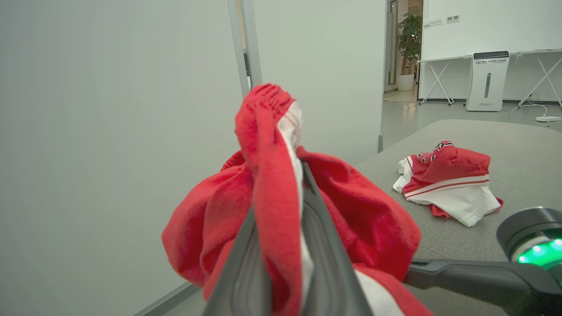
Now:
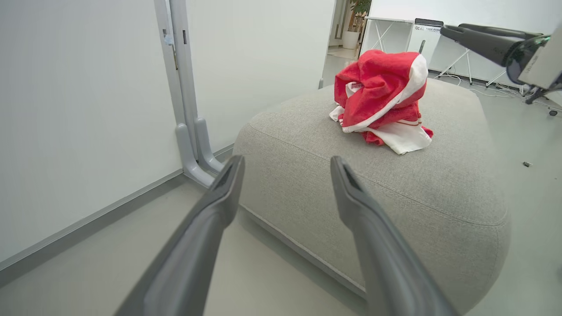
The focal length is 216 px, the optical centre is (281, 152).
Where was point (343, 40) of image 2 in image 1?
[397, 84]
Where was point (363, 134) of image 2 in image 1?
[428, 206]
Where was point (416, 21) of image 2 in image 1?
[475, 56]
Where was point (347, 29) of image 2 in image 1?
[400, 72]
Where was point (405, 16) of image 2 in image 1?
[461, 52]
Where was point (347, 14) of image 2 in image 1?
[398, 59]
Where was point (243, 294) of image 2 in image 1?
out of view
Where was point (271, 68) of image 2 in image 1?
[331, 136]
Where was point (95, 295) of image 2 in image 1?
out of view
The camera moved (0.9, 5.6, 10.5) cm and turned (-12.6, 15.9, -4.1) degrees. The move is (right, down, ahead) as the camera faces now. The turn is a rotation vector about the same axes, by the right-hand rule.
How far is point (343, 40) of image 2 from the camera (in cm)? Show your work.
Match in image 1: (397, 84)
Lens distortion: small
With the camera's turn undone = (397, 84) rotated by (12.6, -15.9, 4.1) degrees = (341, 44)
Disparity in y = 44 - 40 = 4 px, too small to triangulate
Depth by eye ≈ 464.5 cm
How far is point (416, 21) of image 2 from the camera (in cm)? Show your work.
Match in image 1: (475, 56)
Lens distortion: too large to triangulate
Depth by eye ≈ 257.1 cm
